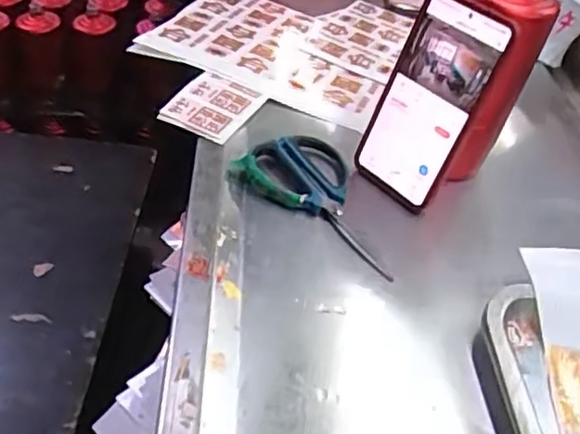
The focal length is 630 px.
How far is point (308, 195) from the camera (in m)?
0.517
